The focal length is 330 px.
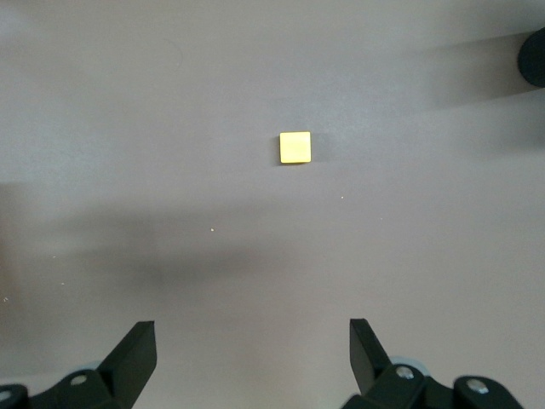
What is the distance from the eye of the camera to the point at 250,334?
0.641 metres

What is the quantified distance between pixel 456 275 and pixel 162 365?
0.598m

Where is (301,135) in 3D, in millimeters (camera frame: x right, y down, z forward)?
(45, -115, 541)

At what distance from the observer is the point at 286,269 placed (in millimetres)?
621

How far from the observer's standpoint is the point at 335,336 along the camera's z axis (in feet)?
2.091

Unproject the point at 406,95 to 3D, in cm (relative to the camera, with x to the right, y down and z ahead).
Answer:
(22.9, -19.1, 57.0)

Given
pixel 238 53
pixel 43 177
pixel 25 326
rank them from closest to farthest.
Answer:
1. pixel 238 53
2. pixel 43 177
3. pixel 25 326

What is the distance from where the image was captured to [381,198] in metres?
0.597

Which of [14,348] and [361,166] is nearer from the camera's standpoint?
[361,166]

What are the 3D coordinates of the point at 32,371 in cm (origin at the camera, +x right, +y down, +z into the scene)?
(-49.3, 33.8, 66.6)

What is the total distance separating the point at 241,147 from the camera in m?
0.591

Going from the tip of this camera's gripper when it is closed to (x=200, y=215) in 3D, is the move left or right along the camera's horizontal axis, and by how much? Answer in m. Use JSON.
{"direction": "left", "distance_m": 0.126}

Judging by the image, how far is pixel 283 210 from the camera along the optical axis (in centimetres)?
60.5

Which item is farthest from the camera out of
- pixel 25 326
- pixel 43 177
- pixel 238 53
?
pixel 25 326

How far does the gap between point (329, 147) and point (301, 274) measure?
0.240m

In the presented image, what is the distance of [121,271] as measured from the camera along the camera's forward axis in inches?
24.80

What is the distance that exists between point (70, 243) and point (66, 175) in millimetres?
130

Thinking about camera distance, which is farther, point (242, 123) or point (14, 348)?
point (14, 348)

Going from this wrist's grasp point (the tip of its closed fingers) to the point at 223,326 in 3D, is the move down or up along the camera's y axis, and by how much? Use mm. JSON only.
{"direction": "down", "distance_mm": 176}

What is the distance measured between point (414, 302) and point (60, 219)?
688 mm

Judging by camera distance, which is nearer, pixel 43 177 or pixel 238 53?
pixel 238 53

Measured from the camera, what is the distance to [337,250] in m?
0.613

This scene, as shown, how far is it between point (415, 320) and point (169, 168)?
54.4cm

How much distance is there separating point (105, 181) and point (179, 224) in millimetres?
157

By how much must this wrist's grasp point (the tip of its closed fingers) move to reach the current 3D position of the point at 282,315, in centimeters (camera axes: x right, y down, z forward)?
(2.6, 15.2, 47.0)

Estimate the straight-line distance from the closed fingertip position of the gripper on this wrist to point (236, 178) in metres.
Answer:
0.453

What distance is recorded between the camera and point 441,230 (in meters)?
0.602
